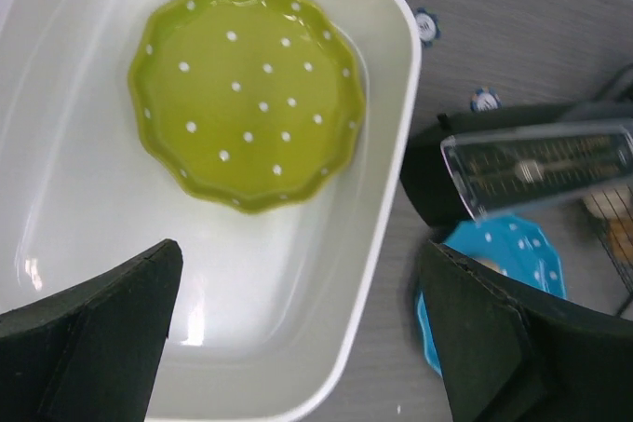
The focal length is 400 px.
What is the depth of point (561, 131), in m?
0.271
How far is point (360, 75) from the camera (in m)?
0.375
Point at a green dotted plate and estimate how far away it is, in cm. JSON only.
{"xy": [247, 91], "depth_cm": 34.4}
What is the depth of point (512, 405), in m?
0.084
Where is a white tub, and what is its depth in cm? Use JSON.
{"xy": [49, 160], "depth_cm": 30.1}
